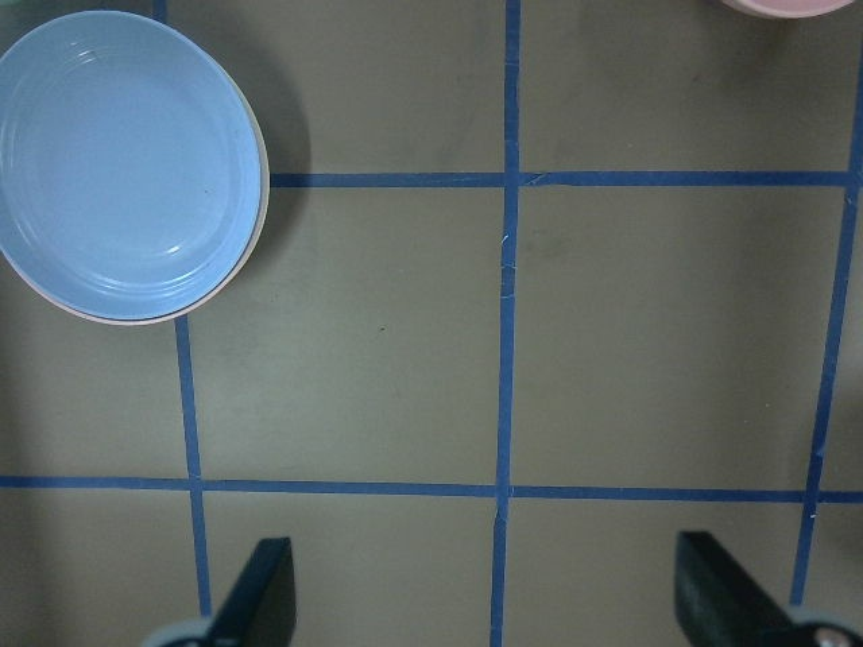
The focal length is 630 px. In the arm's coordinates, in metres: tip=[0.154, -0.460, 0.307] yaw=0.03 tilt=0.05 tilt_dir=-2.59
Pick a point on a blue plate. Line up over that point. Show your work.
Blue plate: at (132, 158)
Going straight down, the gripper lands at: (470, 342)
Gap right in the image ≈ -0.240 m
Gap up in the image ≈ 0.142 m
Image right, in the arm's axes = (cos(yaw), sin(yaw)) = (cos(0.03), sin(0.03)) = (1.000, 0.030)
Image up, in the arm's axes = (-sin(yaw), cos(yaw)) = (-0.030, 1.000)
Move = gap right · image right + gap up · image up = -0.240 · (1.000, 0.030) + 0.142 · (-0.030, 1.000) = (-0.244, 0.135) m
Goal = tip + move = (0.154, -0.460) + (-0.244, 0.135) = (-0.090, -0.325) m
Distance to move = √((-0.244)² + 0.135²) = 0.279 m
Already lined up (within 0.02 m)? 0.279 ≥ 0.02, so no
